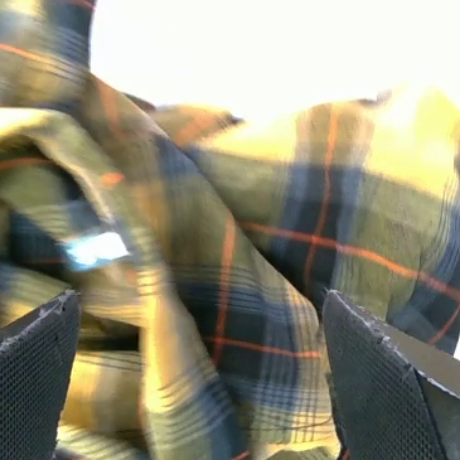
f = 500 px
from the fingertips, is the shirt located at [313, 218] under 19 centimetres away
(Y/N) Y
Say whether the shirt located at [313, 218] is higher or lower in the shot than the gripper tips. higher
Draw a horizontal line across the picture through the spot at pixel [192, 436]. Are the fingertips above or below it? above
